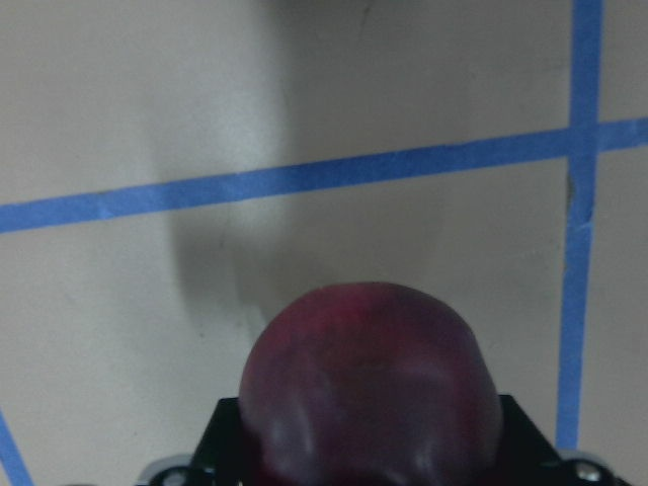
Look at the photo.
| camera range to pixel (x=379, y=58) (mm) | 160 |
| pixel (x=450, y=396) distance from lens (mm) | 139 |
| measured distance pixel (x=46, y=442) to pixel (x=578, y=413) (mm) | 241 |
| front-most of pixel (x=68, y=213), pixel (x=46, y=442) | pixel (x=68, y=213) |
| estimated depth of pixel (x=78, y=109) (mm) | 162 |
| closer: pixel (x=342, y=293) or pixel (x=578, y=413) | pixel (x=342, y=293) |
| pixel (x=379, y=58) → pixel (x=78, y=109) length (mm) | 105 |
